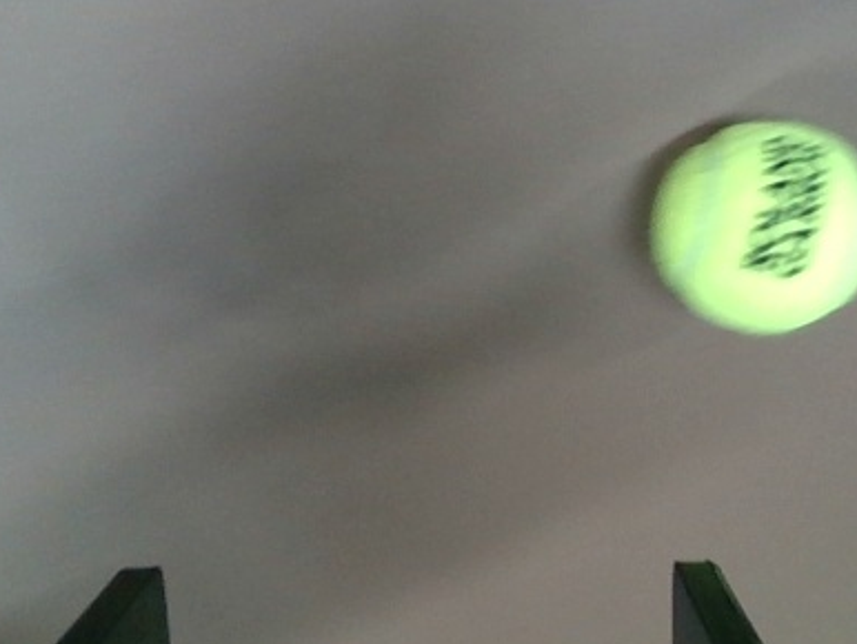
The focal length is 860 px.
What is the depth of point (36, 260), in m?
0.318
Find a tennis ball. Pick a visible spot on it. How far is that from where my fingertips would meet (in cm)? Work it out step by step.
Where the fingertips would meet: at (421, 580), depth ≈ 16.4 cm
Tennis ball: at (767, 214), depth ≈ 25.7 cm
Ahead = object depth - fingertip depth = 25.7 - 16.4 = 9.3 cm
Right of the fingertips ≈ 9.7 cm
Down from the fingertips ≈ -7.6 cm
Straight-line distance = √(ahead² + right² + down²) = √(9.3² + 9.7² + (-7.6)²) = 15.4 cm
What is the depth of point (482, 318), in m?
0.331
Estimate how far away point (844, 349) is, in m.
0.340
